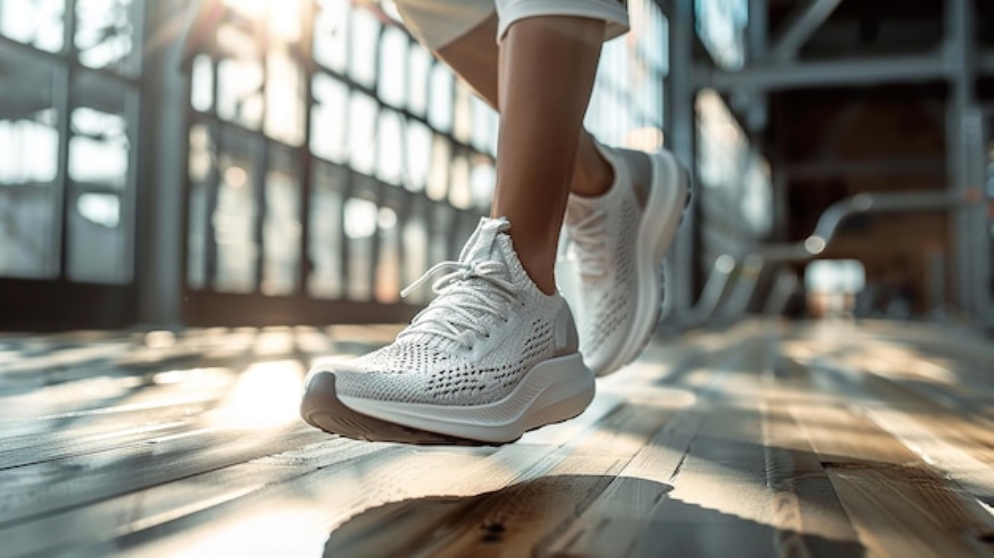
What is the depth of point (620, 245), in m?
0.92
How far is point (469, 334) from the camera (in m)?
0.63
